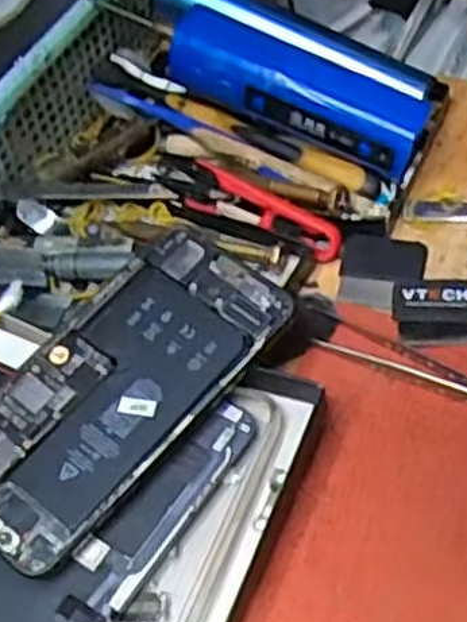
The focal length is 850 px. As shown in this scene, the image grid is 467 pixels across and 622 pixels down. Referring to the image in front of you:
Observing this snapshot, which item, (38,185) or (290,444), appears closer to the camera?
(290,444)

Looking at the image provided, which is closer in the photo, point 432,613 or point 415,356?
point 432,613

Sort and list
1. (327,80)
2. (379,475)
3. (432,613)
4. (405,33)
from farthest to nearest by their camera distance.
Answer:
(405,33)
(327,80)
(379,475)
(432,613)

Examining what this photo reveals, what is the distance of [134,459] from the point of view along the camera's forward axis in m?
0.333

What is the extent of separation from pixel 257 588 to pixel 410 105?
24.7cm

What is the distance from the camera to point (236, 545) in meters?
0.318

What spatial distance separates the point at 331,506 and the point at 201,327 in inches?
3.64

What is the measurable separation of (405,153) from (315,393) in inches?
5.57

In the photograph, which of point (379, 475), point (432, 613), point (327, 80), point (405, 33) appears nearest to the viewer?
point (432, 613)

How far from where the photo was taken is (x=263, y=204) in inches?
16.82

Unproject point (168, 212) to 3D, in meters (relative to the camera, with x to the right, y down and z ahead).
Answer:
(-0.033, -0.048, 0.449)

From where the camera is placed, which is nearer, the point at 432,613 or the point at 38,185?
the point at 432,613

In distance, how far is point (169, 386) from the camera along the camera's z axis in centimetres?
34.8

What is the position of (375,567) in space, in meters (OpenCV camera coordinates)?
(0.055, 0.098, 0.312)

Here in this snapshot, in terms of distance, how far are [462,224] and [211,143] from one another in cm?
13.9

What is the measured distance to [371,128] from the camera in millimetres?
426

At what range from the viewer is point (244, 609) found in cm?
31.1

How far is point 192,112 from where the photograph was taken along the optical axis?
47.5cm

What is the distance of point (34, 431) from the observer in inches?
13.63

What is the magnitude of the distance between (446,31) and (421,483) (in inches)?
16.95

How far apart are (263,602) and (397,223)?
0.205 meters

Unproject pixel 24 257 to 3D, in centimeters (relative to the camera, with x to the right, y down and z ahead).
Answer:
(-10.3, -2.5, 43.9)

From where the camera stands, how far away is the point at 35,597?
0.316 metres
